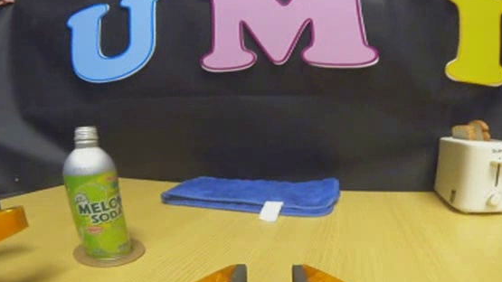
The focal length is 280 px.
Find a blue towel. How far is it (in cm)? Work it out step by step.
Pixel: (308, 198)
Opposite edges: (162, 194), (337, 197)
Span in the image = sqrt((337 - 162)**2 + (197 - 194)**2) = 175 px
Real span ~ 33.8 cm
Depth = focal length * real span / span in the image = 280 * 33.8 / 175 = 54.1 cm
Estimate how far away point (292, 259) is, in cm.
30.5
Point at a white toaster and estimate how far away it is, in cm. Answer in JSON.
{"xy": [478, 169], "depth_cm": 35.5}
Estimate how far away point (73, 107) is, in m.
0.546
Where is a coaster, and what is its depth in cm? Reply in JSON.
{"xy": [83, 257], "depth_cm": 26.2}
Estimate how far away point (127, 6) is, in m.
0.455
